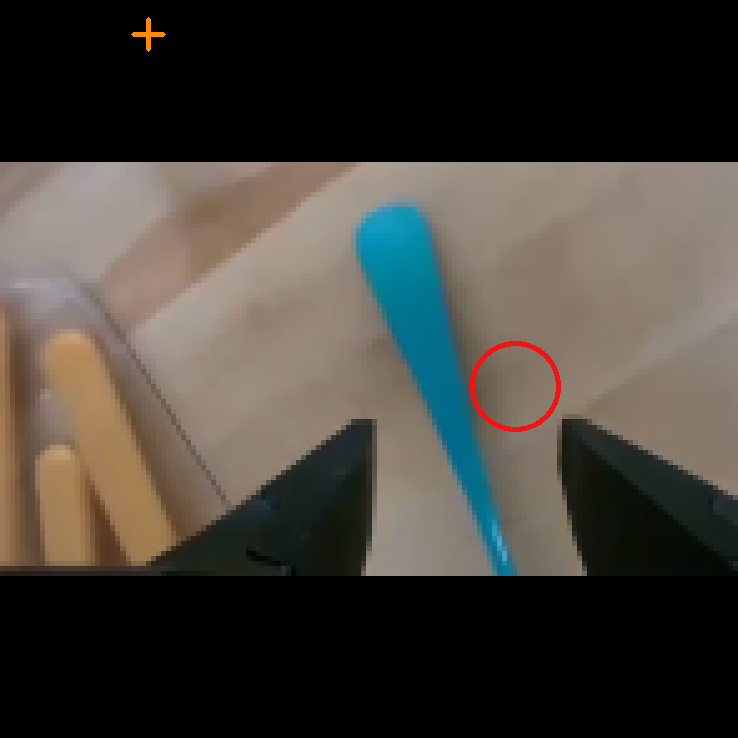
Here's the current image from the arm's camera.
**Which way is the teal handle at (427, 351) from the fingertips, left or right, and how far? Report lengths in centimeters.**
Left 0.9 centimeters

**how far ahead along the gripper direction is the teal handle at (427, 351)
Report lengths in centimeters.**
4.8 centimeters

